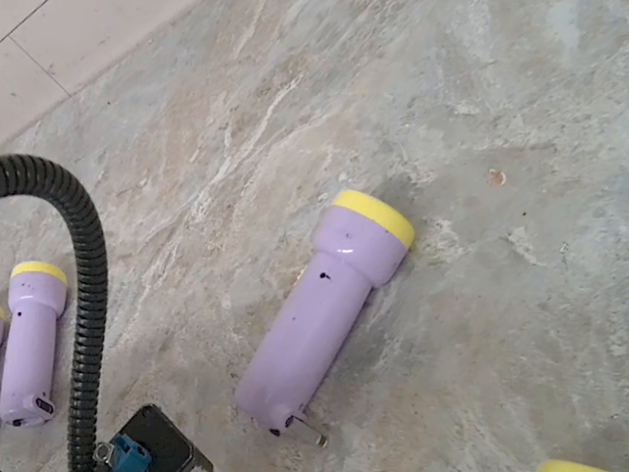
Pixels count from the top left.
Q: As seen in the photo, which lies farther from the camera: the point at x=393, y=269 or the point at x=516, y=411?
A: The point at x=393, y=269
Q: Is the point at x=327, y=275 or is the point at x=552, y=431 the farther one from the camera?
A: The point at x=327, y=275
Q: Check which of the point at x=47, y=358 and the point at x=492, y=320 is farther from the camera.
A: The point at x=47, y=358
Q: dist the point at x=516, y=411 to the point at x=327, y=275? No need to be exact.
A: Around 4 in
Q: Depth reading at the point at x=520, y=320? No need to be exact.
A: Around 13 in
